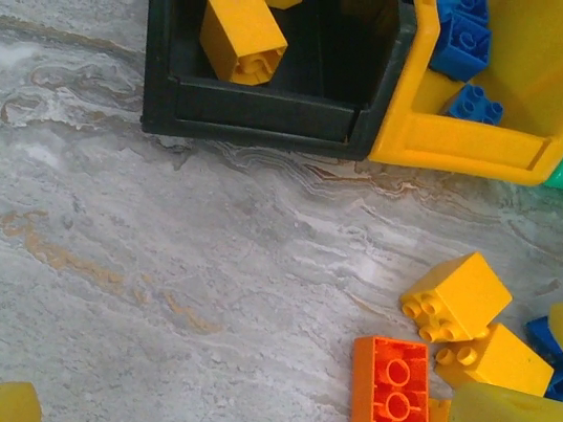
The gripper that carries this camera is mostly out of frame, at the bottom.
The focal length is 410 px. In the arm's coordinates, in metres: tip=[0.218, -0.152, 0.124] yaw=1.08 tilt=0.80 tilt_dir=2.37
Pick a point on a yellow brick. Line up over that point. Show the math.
Yellow brick: at (453, 304)
Going straight down, the gripper lands at: (181, 395)
Offset right in the picture ≈ 0.132 m
Offset up in the picture ≈ 0.043 m
Picture right, in the arm's axes = (cos(yaw), sin(yaw)) = (cos(1.08), sin(1.08)) = (0.471, 0.882)
Picture up, in the arm's axes = (-sin(yaw), cos(yaw)) = (-0.882, 0.471)
Move = offset right × picture right + offset up × picture up = 0.132 × (0.471, 0.882) + 0.043 × (-0.882, 0.471) = (0.024, 0.137) m
Goal = tip + move = (0.218, -0.152) + (0.024, 0.137) = (0.242, -0.015) m
Length of the move = √(0.024² + 0.137²) = 0.139 m
Lined up already (within 0.02 m)? 0.139 ≥ 0.02, so no
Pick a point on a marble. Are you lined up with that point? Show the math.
Marble: at (180, 290)
Going straight down, the gripper lands at: (181, 395)
Offset right in the picture ≈ -0.003 m
Offset up in the picture ≈ 0.050 m
Picture right, in the arm's axes = (cos(yaw), sin(yaw)) = (cos(1.08), sin(1.08)) = (0.471, 0.882)
Picture up, in the arm's axes = (-sin(yaw), cos(yaw)) = (-0.882, 0.471)
Move = offset right × picture right + offset up × picture up = -0.003 × (0.471, 0.882) + 0.050 × (-0.882, 0.471) = (-0.046, 0.021) m
Goal = tip + move = (0.218, -0.152) + (-0.046, 0.021) = (0.172, -0.131) m
Length of the move = √((-0.046)² + 0.021²) = 0.051 m
Lined up (within 0.02 m)? 0.051 ≥ 0.02, so no
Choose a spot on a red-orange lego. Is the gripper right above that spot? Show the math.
Red-orange lego: at (390, 395)
Going straight down, the gripper lands at: (181, 395)
Offset right in the picture ≈ 0.098 m
Offset up in the picture ≈ -0.001 m
Picture right, in the arm's axes = (cos(yaw), sin(yaw)) = (cos(1.08), sin(1.08)) = (0.471, 0.882)
Picture up, in the arm's axes = (-sin(yaw), cos(yaw)) = (-0.882, 0.471)
Move = offset right × picture right + offset up × picture up = 0.098 × (0.471, 0.882) + (-0.001) × (-0.882, 0.471) = (0.047, 0.086) m
Goal = tip + move = (0.218, -0.152) + (0.047, 0.086) = (0.265, -0.066) m
Length of the move = √(0.047² + 0.086²) = 0.098 m
Lined up (within 0.02 m)? 0.098 ≥ 0.02, so no
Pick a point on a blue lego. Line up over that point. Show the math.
Blue lego: at (461, 51)
Going straight down, the gripper lands at: (181, 395)
Offset right in the picture ≈ 0.170 m
Offset up in the picture ≈ 0.212 m
Picture right, in the arm's axes = (cos(yaw), sin(yaw)) = (cos(1.08), sin(1.08)) = (0.471, 0.882)
Picture up, in the arm's axes = (-sin(yaw), cos(yaw)) = (-0.882, 0.471)
Move = offset right × picture right + offset up × picture up = 0.170 × (0.471, 0.882) + 0.212 × (-0.882, 0.471) = (-0.107, 0.250) m
Goal = tip + move = (0.218, -0.152) + (-0.107, 0.250) = (0.111, 0.098) m
Length of the move = √((-0.107)² + 0.250²) = 0.272 m
Lined up already (within 0.02 m)? 0.272 ≥ 0.02, so no
